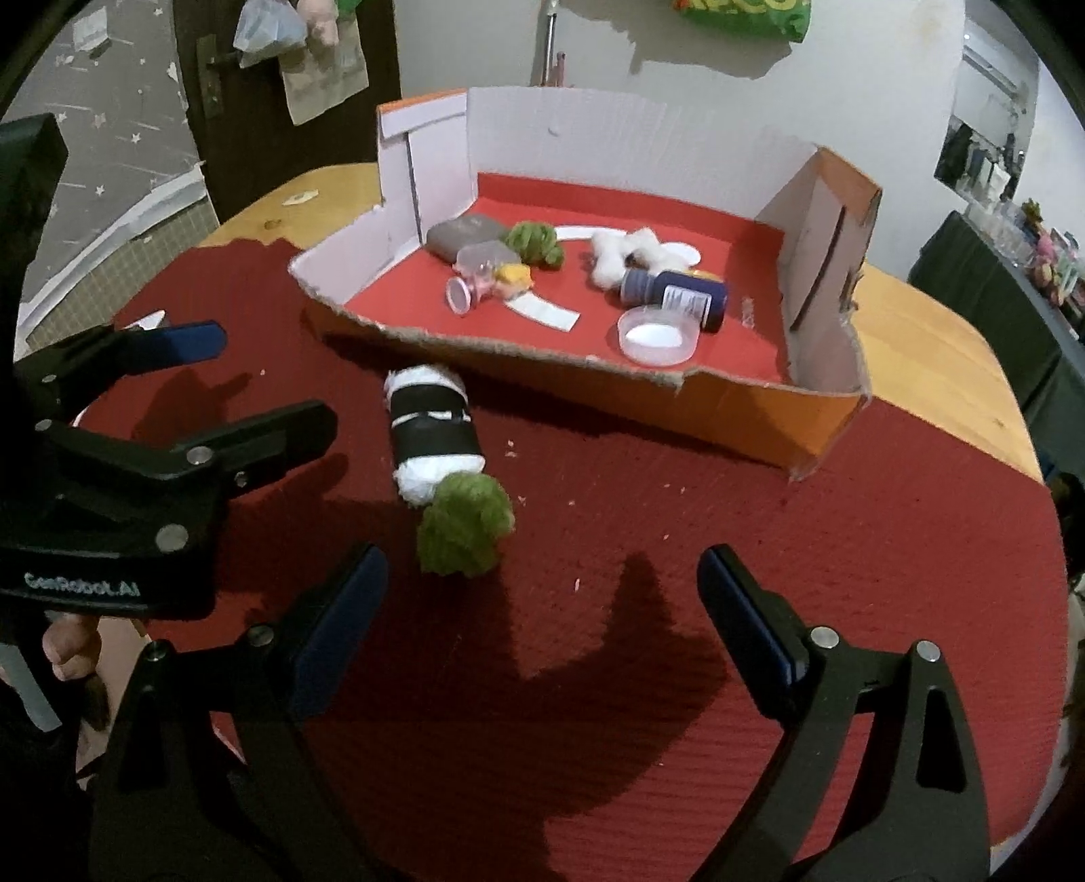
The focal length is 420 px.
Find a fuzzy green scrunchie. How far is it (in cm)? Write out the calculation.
Pixel: (468, 513)
Endpoints: (464, 574), (467, 473)
Size in pixels = sqrt((467 - 464)**2 + (574 - 473)**2) = 101 px
Real size ~ 3.4 cm
Distance = focal length * real size / size in pixels = 420 * 3.4 / 101 = 14.1 cm
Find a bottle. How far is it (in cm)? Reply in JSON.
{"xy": [695, 295], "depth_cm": 20.4}
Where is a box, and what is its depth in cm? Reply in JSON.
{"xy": [778, 216], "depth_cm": 24.5}
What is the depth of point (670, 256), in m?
0.242
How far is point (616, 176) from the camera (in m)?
0.276
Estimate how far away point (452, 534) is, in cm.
12.9
